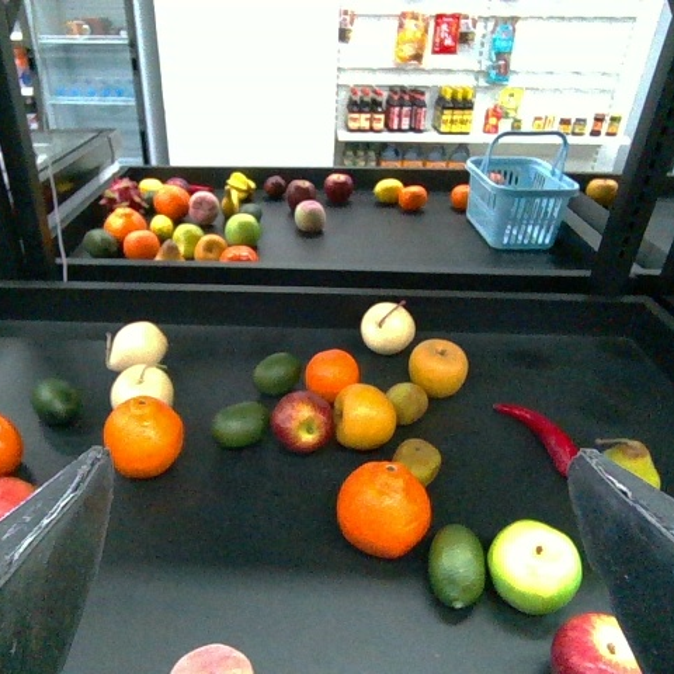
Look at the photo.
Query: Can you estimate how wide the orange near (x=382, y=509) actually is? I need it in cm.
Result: 9.8 cm
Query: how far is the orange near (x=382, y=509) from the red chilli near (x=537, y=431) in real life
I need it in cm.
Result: 30.6 cm
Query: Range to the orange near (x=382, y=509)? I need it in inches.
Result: 22.0 in
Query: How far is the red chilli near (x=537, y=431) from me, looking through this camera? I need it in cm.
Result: 74.6 cm
